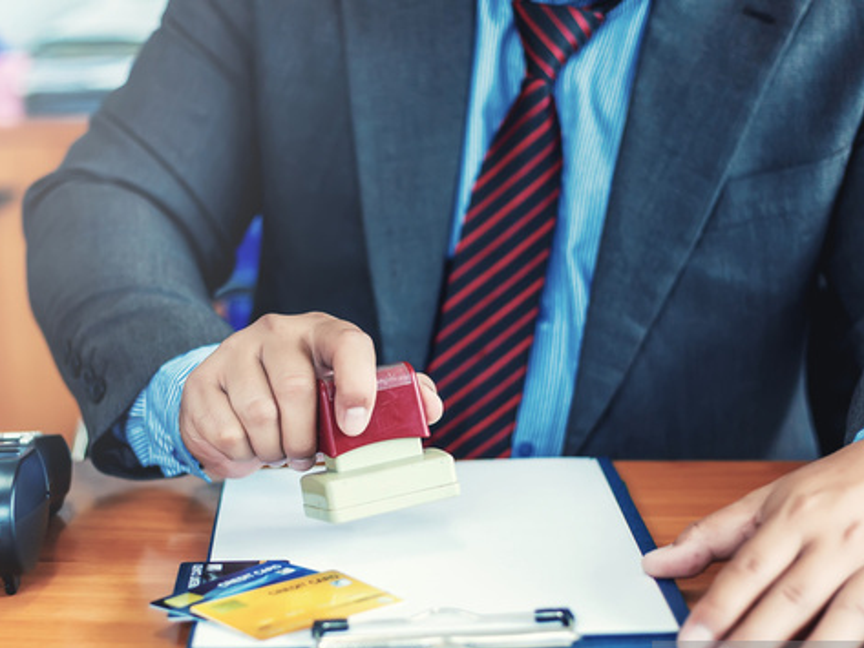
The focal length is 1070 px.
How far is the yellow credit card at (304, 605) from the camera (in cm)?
52.9
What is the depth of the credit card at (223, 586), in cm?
55.8
